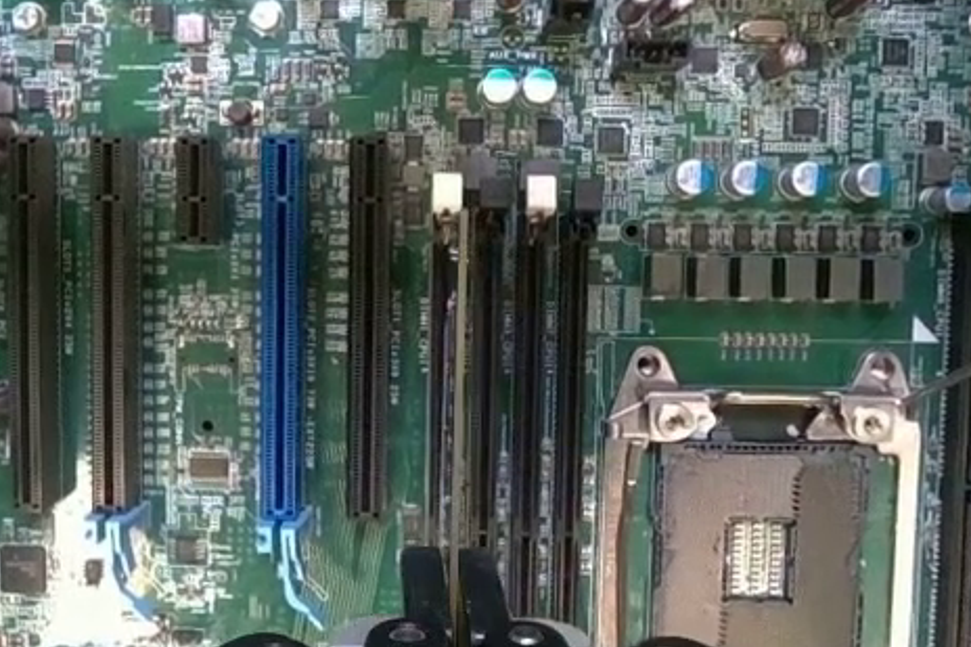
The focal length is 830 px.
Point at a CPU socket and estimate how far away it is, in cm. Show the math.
Pixel: (754, 543)
Endpoints: (600, 524), (917, 533)
Apparent span = √((917 - 600)² + (533 - 524)²) = 317 px
True span ≈ 7.7 cm
Distance from the camera = focal length · true span / apparent span = 830 · 7.7 / 317 = 20.2 cm
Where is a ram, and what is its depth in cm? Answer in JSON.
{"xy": [465, 377], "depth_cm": 19.8}
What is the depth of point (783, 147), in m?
0.196
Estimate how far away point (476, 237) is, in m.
0.195
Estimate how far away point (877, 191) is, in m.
0.188
